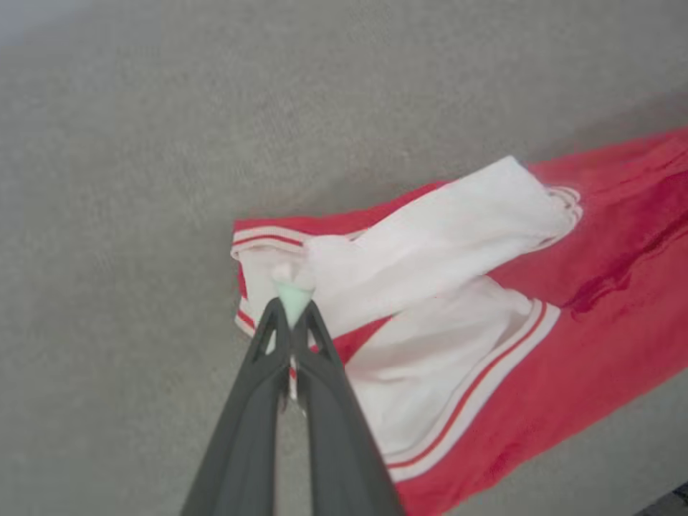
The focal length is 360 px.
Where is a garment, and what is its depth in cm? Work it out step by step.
Location: (600, 307)
Opposite edges: (489, 179), (552, 445)
Apparent size = √((552 − 489)² + (445 − 179)²) = 273 px
Real size ≈ 18.5 cm
Depth = focal length × real size ÷ apparent size = 360 × 18.5 ÷ 273 = 24.4 cm
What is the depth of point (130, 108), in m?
0.27
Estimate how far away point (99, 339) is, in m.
0.23
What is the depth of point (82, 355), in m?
0.23
